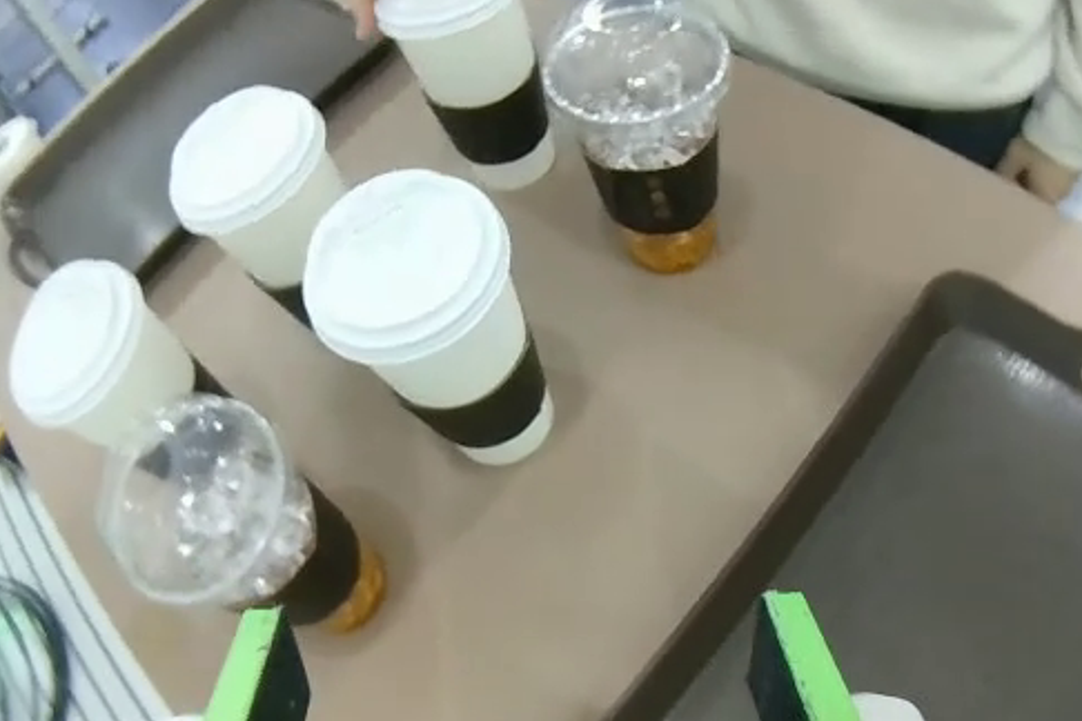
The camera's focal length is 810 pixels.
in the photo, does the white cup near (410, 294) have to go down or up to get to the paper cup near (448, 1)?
Up
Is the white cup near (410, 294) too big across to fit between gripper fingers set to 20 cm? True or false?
False
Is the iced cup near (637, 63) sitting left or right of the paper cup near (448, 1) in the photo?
Right
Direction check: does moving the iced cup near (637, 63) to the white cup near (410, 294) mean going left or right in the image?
Left
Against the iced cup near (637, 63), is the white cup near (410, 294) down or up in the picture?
Down
